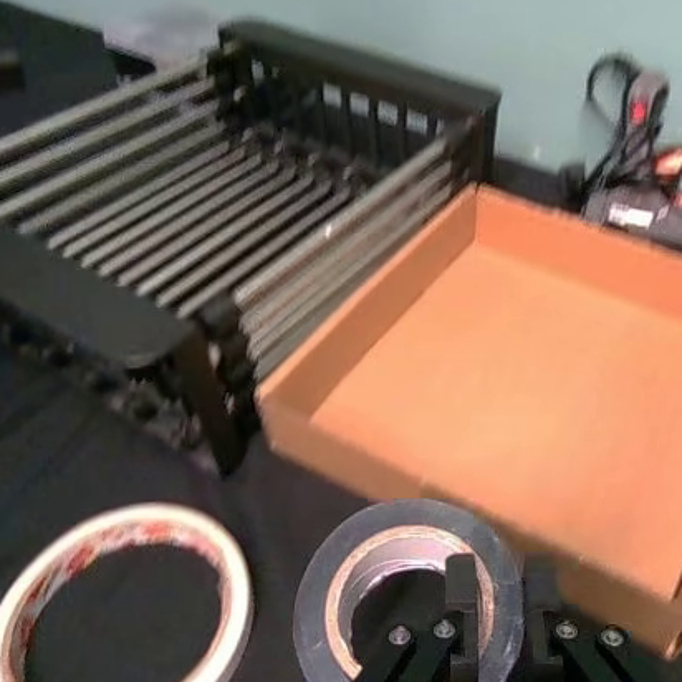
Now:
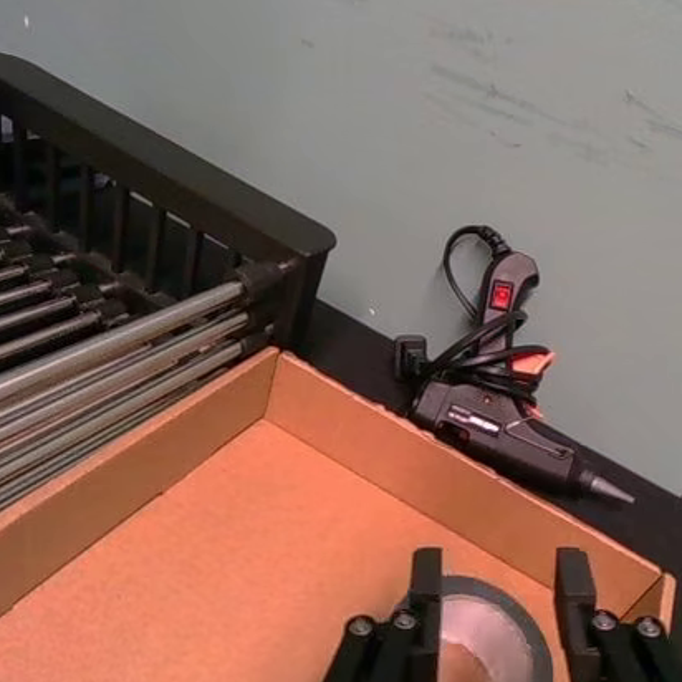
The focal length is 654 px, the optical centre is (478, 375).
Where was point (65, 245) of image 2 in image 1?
[313, 148]
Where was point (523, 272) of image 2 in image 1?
[654, 85]
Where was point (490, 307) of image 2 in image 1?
[630, 122]
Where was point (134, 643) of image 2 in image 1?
[429, 378]
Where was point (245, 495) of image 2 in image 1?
[473, 293]
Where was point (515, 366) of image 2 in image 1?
[659, 166]
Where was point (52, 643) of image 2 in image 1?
[386, 380]
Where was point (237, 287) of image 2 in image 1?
[438, 145]
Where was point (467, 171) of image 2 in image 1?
[596, 8]
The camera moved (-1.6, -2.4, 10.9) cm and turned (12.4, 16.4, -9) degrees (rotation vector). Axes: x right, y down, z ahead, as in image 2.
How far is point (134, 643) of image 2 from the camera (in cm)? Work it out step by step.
Same point in image 1: (429, 378)
Lens distortion: small
Corrected for the turn = (429, 378) rotated by (-12.4, -16.4, 9) degrees = (216, 503)
Disparity in y = 503 - 643 = -140 px
Pixels from centre = 503 - 375 = 128 px
Depth = (focal length · move down - pixels from centre · move ahead) / disparity = (654 · (-2.4) - 128 · 10.9) / (-140) = (-1569.6 - 1395.2) / (-140) = -2964.8 / (-140) = 21.2 cm
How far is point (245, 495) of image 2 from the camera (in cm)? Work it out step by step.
Same point in image 1: (473, 293)
Lens distortion: small
Corrected for the turn = (473, 293) rotated by (-12.4, -16.4, 9) degrees = (283, 420)
Disparity in y = 420 - 495 = -75 px
Pixels from centre = 420 - 375 = 45 px
Depth = (focal length · move down - pixels from centre · move ahead) / disparity = (654 · (-2.4) - 45 · 10.9) / (-75) = (-1569.6 - 490.5) / (-75) = -2060.1 / (-75) = 27.5 cm
